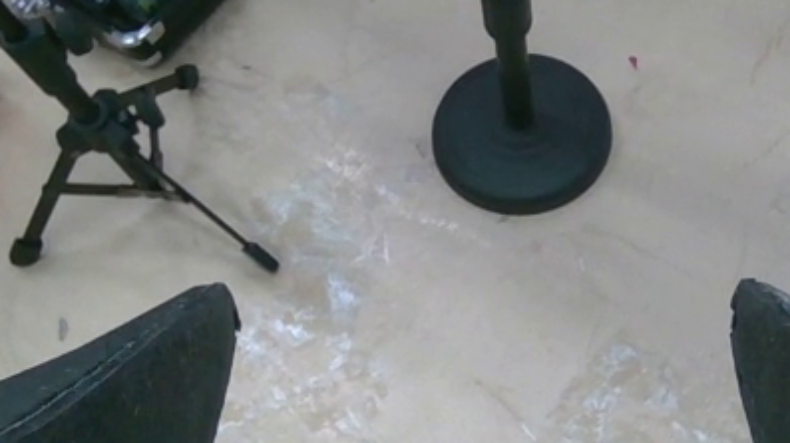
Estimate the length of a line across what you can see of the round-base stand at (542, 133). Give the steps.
Physical span ~ 10.8 cm
Endpoints: (432, 143), (611, 128)
Span in pixels = sqrt((611 - 432)**2 + (143 - 128)**2) = 180 px
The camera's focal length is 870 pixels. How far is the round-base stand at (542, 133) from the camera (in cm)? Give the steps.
Distance from the camera = focal length * physical span / span in pixels = 870 * 10.8 / 180 = 52.2 cm
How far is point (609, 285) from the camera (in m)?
0.485
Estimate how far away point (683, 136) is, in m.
0.526
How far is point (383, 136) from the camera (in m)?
0.548
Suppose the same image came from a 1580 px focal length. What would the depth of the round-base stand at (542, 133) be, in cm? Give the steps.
Distance from the camera = focal length * physical span / span in pixels = 1580 * 10.8 / 180 = 94.8 cm
